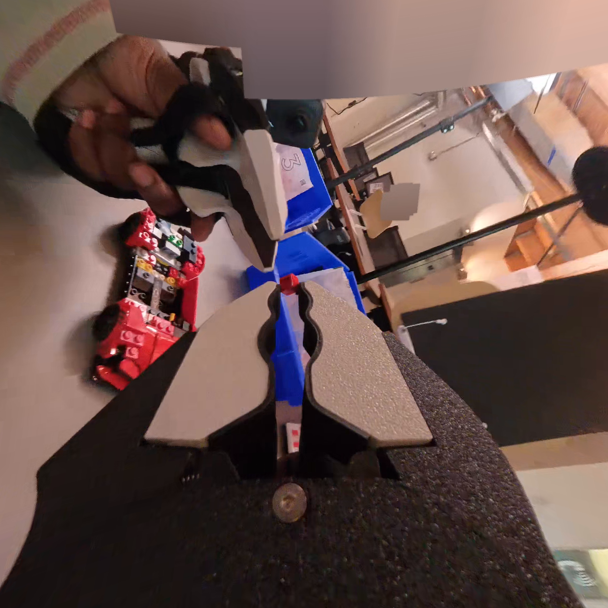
viewer distance to the surface at (549,245) (centimeters): 506.6
the surface at (212,433) ↔ the surface at (549,245) distance (centimeters): 661.3
estimated depth of the surface at (212,433) (centimeters): 6.4
